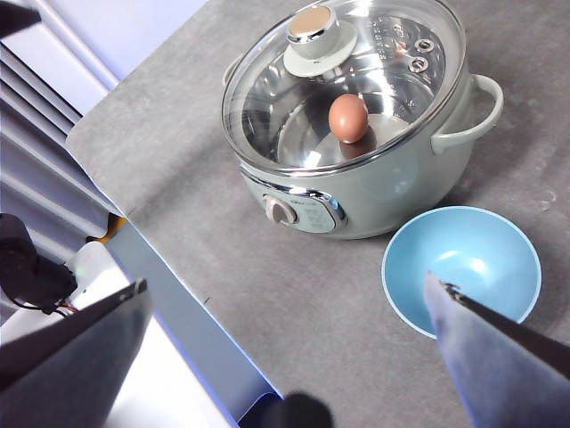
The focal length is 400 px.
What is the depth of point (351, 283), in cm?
42.0
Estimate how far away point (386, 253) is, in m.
0.360
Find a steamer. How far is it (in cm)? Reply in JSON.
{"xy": [356, 191], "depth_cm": 34.5}
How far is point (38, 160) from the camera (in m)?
1.464
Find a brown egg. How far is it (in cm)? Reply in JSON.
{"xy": [347, 119], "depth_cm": 41.6}
